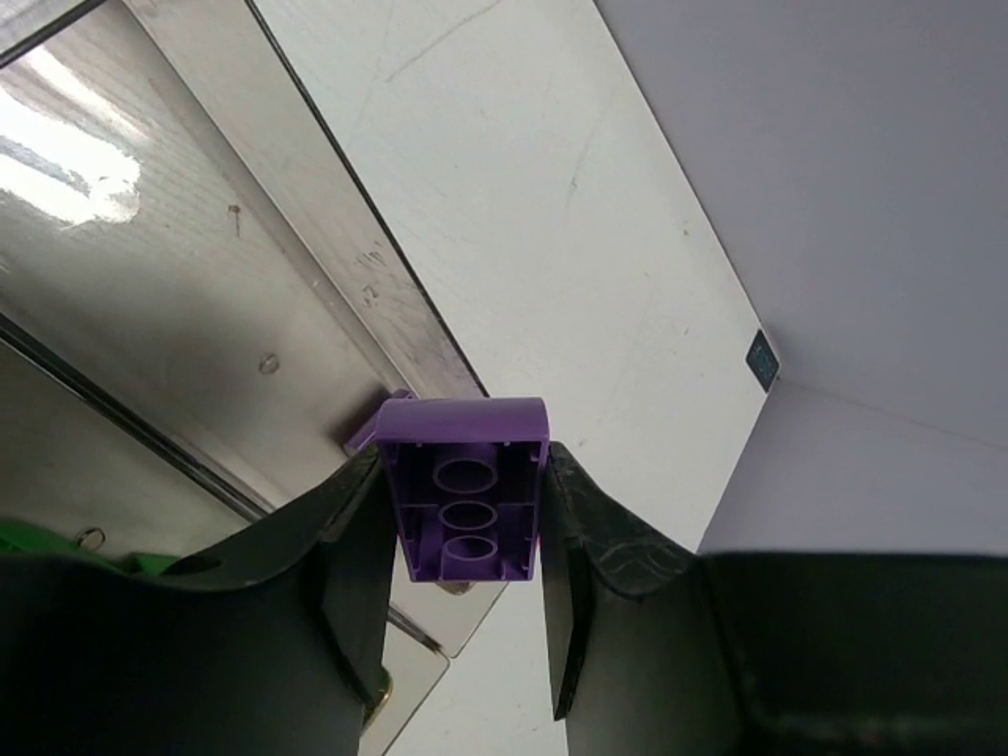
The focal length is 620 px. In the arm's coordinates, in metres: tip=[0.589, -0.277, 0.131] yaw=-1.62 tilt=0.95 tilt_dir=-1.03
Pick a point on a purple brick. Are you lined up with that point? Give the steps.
Purple brick: at (463, 460)
Going straight down, the gripper lands at: (470, 453)
Error right in the picture ≈ -0.011 m
Error up in the picture ≈ 0.005 m
Picture right, in the arm's axes = (cos(yaw), sin(yaw)) = (cos(-1.62), sin(-1.62)) = (-0.049, -0.999)
Picture up, in the arm's axes = (-sin(yaw), cos(yaw)) = (0.999, -0.049)
Move = error right · picture right + error up · picture up = -0.011 · (-0.049, -0.999) + 0.005 · (0.999, -0.049) = (0.006, 0.011) m
New position = tip + move = (0.589, -0.277) + (0.006, 0.011) = (0.595, -0.266) m
Distance to move = √(0.006² + 0.011²) = 0.013 m
Lined up (within 0.02 m)? 0.013 < 0.02, so yes
